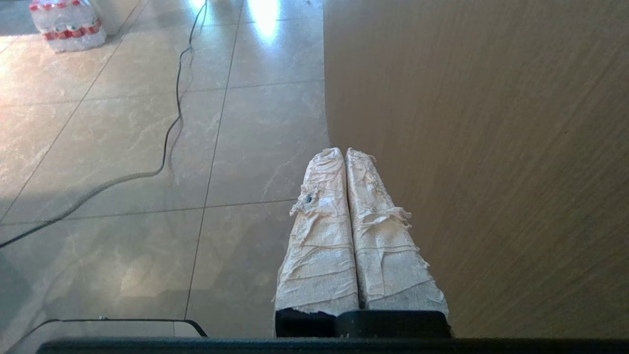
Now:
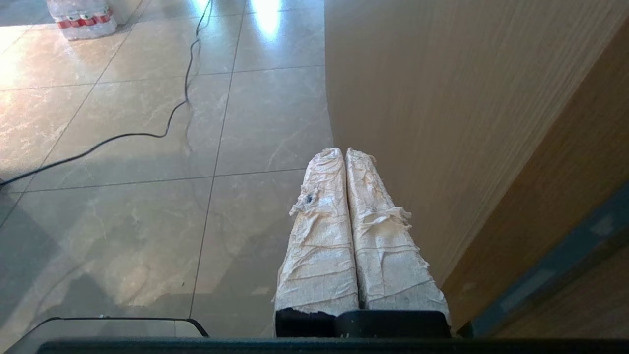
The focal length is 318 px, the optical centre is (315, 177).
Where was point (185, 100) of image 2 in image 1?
[175, 119]
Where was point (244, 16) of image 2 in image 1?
[240, 26]
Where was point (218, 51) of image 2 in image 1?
[212, 64]
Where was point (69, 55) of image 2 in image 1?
[55, 69]
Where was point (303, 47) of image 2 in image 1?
[302, 60]
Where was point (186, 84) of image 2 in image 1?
[177, 102]
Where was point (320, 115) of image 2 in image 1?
[319, 137]
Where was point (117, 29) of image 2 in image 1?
[106, 40]
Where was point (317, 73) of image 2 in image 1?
[316, 90]
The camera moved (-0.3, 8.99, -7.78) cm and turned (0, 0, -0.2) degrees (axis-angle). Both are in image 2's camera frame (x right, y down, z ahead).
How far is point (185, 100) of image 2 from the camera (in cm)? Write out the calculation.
In image 1: (175, 119)
Lens distortion: small
With the camera's turn undone = (175, 119) rotated by (0, 0, 0.2) degrees = (175, 119)
Parallax in y = 119 - 100 = 19 px
Pixels from centre = 119 - 177 = -58 px
Depth = (focal length * move down - pixels from centre * move ahead) / parallax = (318 * 8.99 - (-58) * (-7.78)) / 19 = (2858.82 - 451.24) / 19 = 2407.58 / 19 = 126.7 cm
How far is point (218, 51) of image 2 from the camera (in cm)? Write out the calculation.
In image 1: (212, 64)
Lens distortion: small
With the camera's turn undone = (212, 64) rotated by (0, 0, 0.2) degrees = (212, 64)
Parallax in y = 64 - 51 = 13 px
Pixels from centre = 64 - 177 = -113 px
Depth = (focal length * move down - pixels from centre * move ahead) / parallax = (318 * 8.99 - (-113) * (-7.78)) / 13 = (2858.82 - 879.14) / 13 = 1979.68 / 13 = 152.3 cm
